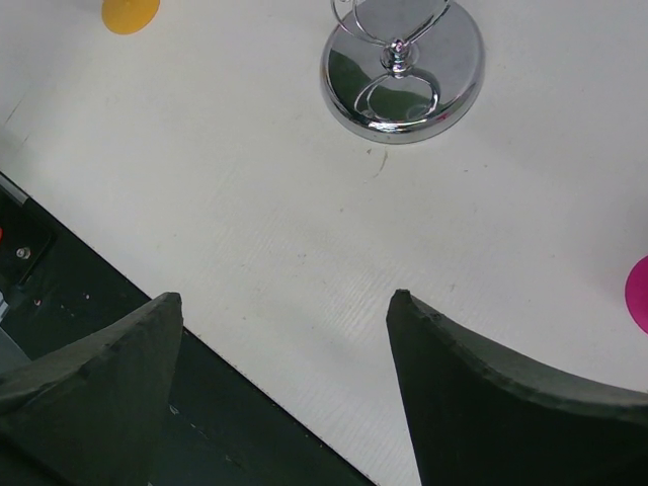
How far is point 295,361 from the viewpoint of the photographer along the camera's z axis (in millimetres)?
384

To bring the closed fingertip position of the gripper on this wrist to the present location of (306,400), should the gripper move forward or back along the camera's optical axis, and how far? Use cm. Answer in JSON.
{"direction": "forward", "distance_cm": 22.8}

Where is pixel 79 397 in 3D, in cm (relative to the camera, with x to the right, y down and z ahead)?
(-4.3, 2.7, 7.2)

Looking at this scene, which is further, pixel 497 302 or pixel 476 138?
pixel 476 138

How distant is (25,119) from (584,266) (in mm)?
593

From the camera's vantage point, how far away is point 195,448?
38.5cm

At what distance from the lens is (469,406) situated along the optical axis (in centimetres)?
8.5

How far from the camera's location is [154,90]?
18.11 inches

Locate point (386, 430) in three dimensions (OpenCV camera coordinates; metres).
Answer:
(0.051, 0.155, 0.362)

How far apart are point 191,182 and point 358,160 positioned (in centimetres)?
16.8

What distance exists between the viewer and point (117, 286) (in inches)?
16.82

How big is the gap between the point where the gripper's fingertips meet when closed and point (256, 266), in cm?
26.2

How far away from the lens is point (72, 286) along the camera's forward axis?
43.5 centimetres

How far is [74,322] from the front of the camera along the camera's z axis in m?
0.43

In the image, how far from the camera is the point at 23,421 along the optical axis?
0.06m

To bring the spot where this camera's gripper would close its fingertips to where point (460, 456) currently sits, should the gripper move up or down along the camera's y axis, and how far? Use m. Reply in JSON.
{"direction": "down", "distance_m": 0.024}

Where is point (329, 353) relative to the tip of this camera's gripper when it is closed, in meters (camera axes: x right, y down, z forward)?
(0.017, 0.077, 0.232)

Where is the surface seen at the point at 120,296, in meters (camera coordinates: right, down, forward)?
(-0.205, 0.054, 0.425)

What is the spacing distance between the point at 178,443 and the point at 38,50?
0.48m

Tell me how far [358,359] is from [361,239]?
10.5 centimetres

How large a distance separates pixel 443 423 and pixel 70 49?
0.58 meters

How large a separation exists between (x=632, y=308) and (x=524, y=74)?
0.696ft

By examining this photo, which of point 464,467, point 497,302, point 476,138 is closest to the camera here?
point 464,467

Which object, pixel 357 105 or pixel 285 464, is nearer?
pixel 285 464

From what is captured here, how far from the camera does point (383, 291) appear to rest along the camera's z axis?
1.257 feet

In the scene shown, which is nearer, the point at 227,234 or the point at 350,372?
the point at 350,372

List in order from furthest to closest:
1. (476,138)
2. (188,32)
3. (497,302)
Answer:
(188,32) > (476,138) > (497,302)
